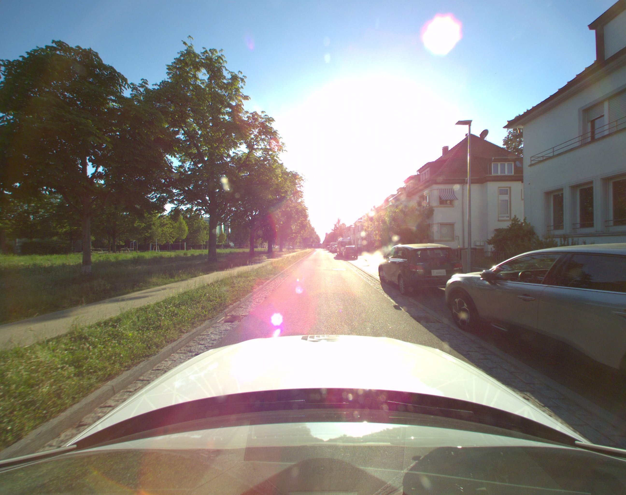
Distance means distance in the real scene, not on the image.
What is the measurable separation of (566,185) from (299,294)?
1050 cm

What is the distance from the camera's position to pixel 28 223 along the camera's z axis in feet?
117

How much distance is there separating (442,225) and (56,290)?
23.6 meters

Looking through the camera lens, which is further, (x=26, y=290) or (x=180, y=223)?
(x=180, y=223)

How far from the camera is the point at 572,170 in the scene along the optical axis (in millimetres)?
8415

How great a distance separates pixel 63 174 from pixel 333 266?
14.1 metres

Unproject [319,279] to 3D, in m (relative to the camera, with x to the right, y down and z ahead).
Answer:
(0.11, 1.49, 10.60)

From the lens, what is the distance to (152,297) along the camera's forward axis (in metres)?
6.33

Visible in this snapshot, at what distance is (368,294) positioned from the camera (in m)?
7.23

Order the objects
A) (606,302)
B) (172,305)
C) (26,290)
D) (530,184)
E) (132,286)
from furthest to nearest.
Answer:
(530,184) > (132,286) > (26,290) > (172,305) > (606,302)

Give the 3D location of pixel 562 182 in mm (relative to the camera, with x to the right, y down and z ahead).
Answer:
(9195, -2364, 8777)

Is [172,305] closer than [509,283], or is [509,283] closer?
[509,283]

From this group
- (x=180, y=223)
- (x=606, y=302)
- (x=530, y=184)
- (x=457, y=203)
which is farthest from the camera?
(x=180, y=223)

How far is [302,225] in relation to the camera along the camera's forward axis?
45770 millimetres

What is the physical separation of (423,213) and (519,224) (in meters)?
11.6

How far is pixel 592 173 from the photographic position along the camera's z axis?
778 centimetres

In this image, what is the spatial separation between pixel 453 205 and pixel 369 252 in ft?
52.4

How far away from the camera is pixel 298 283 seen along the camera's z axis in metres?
9.49

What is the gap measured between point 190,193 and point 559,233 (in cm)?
1708

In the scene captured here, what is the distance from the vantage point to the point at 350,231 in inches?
2864

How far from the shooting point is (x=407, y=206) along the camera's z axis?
73.0 feet

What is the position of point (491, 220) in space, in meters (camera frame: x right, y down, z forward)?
(15.02, -2.19, 20.15)

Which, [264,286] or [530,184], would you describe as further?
[530,184]
